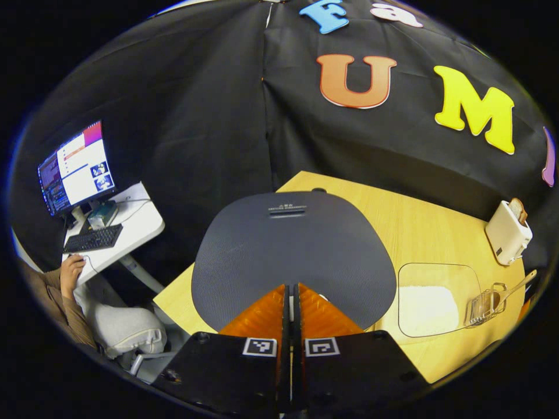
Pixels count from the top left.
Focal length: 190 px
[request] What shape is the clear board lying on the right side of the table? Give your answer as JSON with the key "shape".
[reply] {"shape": "rounded rectangle"}
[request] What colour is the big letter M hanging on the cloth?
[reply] Bright yellow
[request] How far into the scene is the surface at x=312, y=246, counting from the camera (meters)? Round it. Reply in plain English.
[reply] It's roughly 0.19 meters from the lens.
[request] Which one's further back, the surface at x=296, y=213 or the spot @ x=293, y=256? Reply in plain English.
[reply] The surface at x=296, y=213 is further.
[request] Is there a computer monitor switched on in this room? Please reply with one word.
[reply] Yes
[request] Distance, the spot @ x=293, y=256 to the pale wooden worktop @ x=418, y=227 (meters)? Round it. Reply in plain English.
[reply] It's about 0.49 meters.
[request] If you measured from the camera, how much farther would the surface at x=432, y=146 be than the surface at x=347, y=273 (meters)? Round it. Reply in plain English.
[reply] Roughly 0.26 meters.
